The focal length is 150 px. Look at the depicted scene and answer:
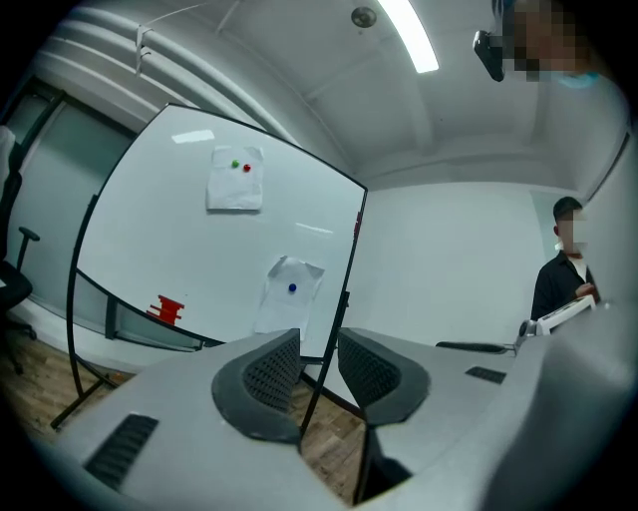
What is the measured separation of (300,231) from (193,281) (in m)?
0.437

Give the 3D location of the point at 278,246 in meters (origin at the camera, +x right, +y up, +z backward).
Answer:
(-0.161, 0.034, -0.562)

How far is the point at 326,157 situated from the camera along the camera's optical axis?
1.967 m

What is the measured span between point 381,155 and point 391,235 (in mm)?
1564

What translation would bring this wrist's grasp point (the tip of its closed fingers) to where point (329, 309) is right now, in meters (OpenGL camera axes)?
(0.029, -0.184, -0.516)

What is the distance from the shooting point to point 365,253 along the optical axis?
1.678 metres

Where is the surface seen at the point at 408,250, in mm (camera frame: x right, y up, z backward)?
(860, 48, -1361)

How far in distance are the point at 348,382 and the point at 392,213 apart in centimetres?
185.1

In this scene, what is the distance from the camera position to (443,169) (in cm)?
137.2

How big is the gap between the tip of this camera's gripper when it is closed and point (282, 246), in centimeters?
49.3

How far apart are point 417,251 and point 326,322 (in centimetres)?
117.5

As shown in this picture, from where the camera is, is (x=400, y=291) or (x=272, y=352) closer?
(x=272, y=352)

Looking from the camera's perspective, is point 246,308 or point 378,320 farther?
point 378,320

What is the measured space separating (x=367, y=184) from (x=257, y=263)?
7.086 feet

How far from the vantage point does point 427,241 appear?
1262 mm

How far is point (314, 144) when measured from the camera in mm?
1768

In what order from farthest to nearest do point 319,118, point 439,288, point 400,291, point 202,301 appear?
point 319,118, point 400,291, point 439,288, point 202,301

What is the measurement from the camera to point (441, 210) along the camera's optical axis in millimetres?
1254

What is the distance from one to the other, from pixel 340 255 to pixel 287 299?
0.304m

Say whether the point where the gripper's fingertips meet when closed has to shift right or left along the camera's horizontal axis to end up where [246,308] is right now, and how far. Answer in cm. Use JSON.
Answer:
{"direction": "left", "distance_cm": 27.0}

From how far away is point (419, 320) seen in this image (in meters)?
1.064

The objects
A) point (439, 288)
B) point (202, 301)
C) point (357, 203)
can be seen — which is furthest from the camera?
point (439, 288)

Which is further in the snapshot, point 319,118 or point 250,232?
point 319,118

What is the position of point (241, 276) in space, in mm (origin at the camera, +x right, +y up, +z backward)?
(-278, -78, -490)

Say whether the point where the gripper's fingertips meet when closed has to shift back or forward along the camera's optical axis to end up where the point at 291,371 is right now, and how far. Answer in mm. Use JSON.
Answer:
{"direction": "back", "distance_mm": 20}

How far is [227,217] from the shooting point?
1.599ft

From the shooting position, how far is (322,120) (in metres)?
1.804
